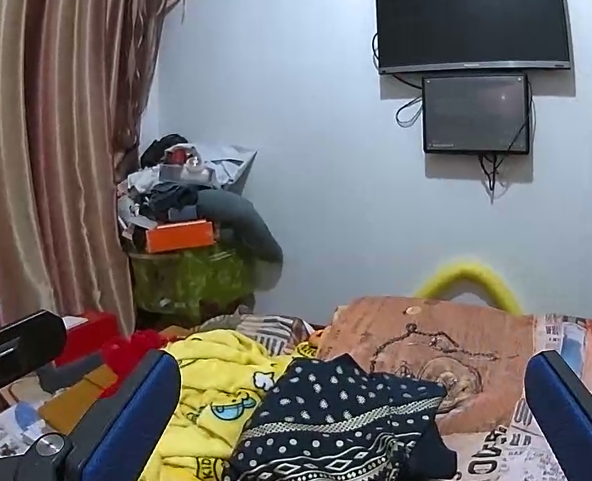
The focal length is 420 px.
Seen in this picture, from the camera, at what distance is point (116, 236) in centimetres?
187.6

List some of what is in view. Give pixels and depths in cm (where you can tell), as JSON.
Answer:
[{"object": "crumpled yellow cartoon-print garment", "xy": [199, 416], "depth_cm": 65.4}, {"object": "patterned band", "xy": [341, 450]}]

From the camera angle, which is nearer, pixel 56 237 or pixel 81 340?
pixel 81 340

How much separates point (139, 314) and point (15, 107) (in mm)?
1132

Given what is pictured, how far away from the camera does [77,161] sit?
1.753 meters

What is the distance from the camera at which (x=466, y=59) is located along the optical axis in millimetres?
1314

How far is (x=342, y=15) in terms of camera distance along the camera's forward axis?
1603 millimetres

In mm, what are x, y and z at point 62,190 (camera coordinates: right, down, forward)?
(-1076, -225, 1702)

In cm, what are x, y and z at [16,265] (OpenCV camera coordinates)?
(-120.5, 10.5, 151.0)

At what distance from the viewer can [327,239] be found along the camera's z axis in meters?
1.841

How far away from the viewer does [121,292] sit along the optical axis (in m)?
1.860

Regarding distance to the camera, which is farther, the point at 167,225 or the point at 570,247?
the point at 167,225

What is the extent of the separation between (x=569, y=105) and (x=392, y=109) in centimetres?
68.6

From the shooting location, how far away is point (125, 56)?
1967mm

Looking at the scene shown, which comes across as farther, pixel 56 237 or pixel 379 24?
pixel 56 237

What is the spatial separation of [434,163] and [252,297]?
1106mm

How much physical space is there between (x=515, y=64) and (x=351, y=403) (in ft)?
4.249

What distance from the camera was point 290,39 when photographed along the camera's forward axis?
1758 mm
